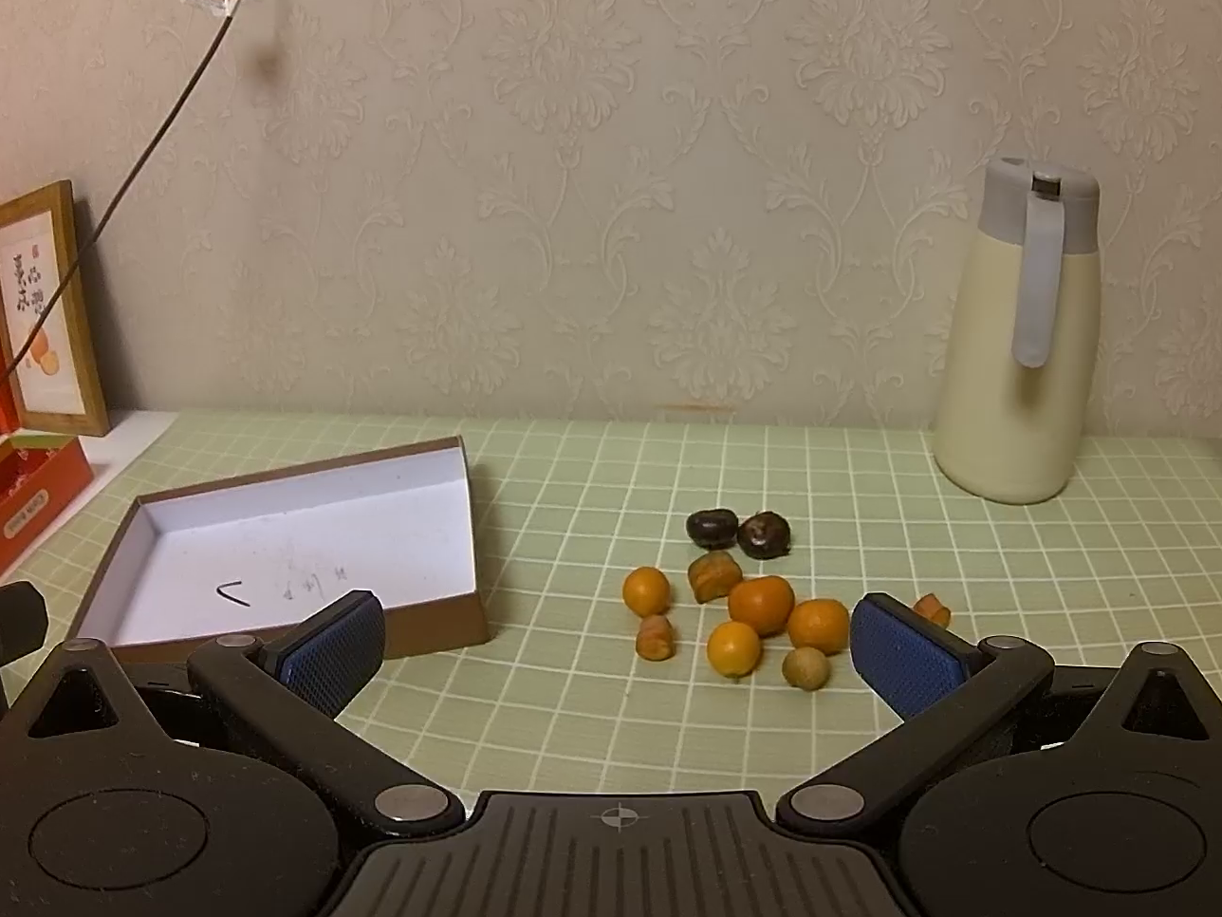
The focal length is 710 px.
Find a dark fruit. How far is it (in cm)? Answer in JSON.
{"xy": [765, 532], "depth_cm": 50.4}
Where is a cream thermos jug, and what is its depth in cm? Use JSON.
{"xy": [1024, 339], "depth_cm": 42.7}
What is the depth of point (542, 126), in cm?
59.4
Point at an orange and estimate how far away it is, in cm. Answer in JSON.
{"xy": [765, 600], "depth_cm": 42.7}
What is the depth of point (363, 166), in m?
0.639
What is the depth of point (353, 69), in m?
0.590
